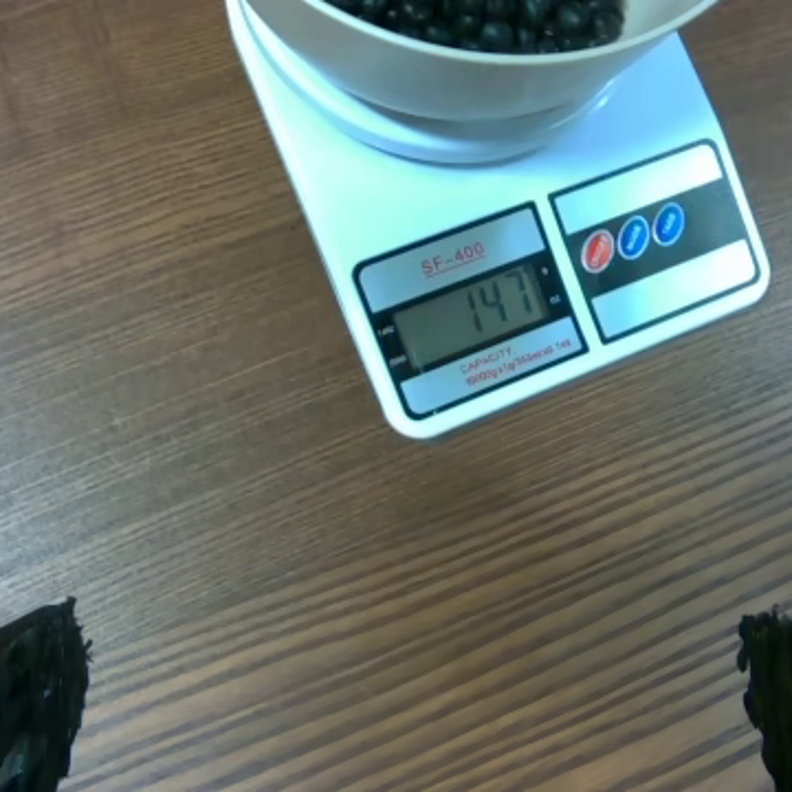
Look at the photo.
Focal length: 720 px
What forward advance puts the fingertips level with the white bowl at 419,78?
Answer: Around 0.12 metres forward.
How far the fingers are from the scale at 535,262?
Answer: About 0.17 metres.
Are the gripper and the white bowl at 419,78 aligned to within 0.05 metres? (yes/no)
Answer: no
